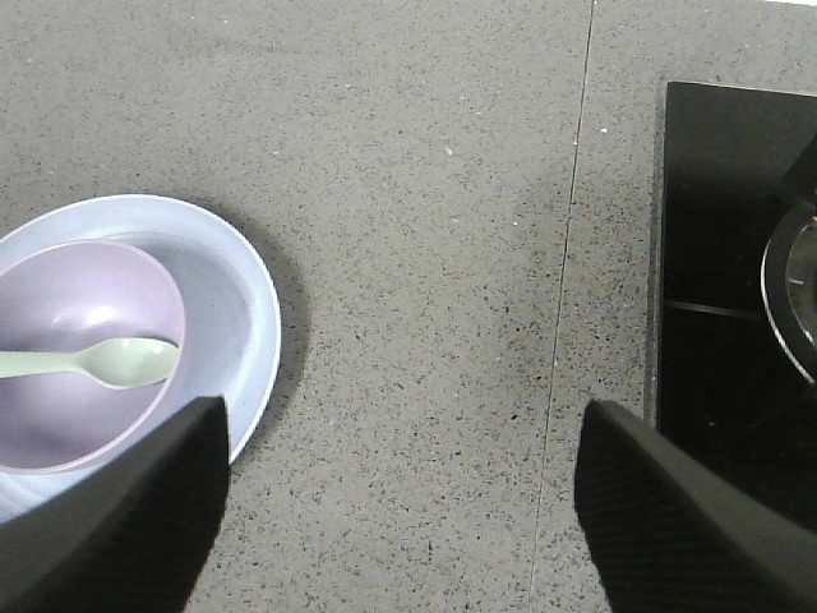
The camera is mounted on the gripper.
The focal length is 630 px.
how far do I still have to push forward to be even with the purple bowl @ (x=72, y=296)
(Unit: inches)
11.1 in
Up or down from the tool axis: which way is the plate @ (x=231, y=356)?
down
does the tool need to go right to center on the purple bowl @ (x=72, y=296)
no
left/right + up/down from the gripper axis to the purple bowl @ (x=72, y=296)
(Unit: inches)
left: 8.5 in, then down: 3.3 in
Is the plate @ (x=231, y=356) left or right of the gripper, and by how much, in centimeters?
left: 10.6 cm
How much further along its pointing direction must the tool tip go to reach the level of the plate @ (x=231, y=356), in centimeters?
24.5 cm
